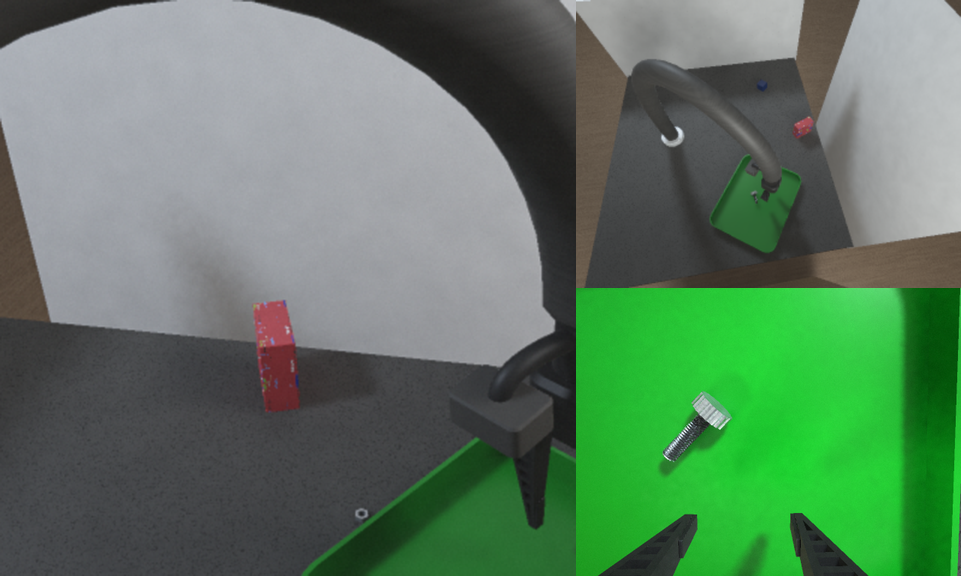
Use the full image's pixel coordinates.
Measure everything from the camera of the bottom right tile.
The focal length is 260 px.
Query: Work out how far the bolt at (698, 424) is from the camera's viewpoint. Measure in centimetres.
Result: 15.4 cm
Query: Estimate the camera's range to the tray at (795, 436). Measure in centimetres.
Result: 16.9 cm
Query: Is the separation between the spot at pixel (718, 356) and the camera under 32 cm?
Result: yes
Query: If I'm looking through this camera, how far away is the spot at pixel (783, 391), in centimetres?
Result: 16.5 cm
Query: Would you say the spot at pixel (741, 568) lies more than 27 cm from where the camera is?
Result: no
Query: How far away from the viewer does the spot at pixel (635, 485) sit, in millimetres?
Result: 176 mm
